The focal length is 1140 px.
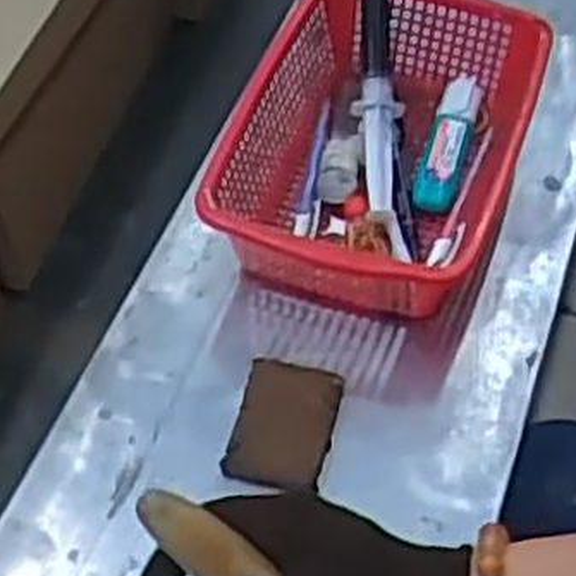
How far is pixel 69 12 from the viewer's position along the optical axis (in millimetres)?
665

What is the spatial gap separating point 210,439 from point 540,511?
20.7 centimetres

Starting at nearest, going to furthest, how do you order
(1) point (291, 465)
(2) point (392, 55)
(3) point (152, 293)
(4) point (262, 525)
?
(4) point (262, 525)
(1) point (291, 465)
(3) point (152, 293)
(2) point (392, 55)

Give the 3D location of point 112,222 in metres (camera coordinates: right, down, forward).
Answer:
(-0.108, -0.040, 0.702)

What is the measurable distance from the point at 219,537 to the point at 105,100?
1.147ft

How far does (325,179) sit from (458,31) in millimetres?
133

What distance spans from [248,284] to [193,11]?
0.278m

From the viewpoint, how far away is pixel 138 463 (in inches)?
22.42

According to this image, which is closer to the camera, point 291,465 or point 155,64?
point 291,465

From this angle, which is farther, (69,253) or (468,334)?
(69,253)

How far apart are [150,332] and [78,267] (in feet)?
0.312

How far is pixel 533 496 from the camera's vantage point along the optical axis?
661mm

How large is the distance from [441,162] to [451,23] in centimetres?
9.7

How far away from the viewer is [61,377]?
64.0cm

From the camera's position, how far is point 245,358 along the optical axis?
1.991 ft

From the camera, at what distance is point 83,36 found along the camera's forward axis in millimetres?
680

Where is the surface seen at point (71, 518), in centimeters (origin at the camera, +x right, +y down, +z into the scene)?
(-10.4, 11.1, 55.1)

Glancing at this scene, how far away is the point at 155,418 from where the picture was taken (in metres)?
0.588

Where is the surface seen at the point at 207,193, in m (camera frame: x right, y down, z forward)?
(-0.042, -0.049, 0.591)

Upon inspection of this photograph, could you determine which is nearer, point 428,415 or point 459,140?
point 428,415

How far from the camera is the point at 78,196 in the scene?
708 mm

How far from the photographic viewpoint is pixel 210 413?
0.589 m

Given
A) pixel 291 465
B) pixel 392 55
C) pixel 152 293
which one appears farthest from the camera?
pixel 392 55
